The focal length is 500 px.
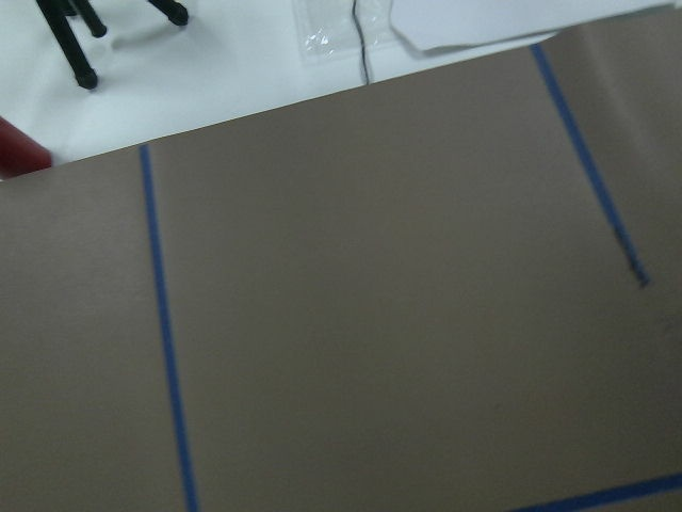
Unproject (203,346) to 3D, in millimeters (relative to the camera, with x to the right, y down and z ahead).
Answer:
(-122, 77, 437)

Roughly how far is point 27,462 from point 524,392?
0.43 meters

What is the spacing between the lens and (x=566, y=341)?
0.40 meters

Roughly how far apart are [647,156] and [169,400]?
0.47 metres

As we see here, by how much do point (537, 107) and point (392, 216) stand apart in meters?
0.17

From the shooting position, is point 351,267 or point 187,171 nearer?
point 351,267

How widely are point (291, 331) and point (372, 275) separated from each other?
0.09 meters

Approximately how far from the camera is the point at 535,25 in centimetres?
59.5

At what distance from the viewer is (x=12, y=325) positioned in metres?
0.47

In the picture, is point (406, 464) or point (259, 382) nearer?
point (406, 464)

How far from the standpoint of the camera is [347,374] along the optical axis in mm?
413

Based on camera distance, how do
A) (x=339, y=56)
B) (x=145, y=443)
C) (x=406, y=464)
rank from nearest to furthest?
(x=406, y=464) < (x=145, y=443) < (x=339, y=56)

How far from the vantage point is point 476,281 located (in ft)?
1.38

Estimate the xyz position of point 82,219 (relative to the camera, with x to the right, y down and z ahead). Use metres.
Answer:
(-0.256, -0.039, 0.489)

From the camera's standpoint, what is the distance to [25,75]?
2.235 feet

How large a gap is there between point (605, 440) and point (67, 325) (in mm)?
468

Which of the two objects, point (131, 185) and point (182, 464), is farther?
point (131, 185)

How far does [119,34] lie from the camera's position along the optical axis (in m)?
0.68

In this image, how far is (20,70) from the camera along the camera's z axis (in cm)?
68.4

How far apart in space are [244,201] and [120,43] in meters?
0.38

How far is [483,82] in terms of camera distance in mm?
475

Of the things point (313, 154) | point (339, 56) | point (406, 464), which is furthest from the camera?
point (339, 56)

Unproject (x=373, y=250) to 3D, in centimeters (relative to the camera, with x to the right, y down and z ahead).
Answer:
(2.8, -0.8, 44.1)
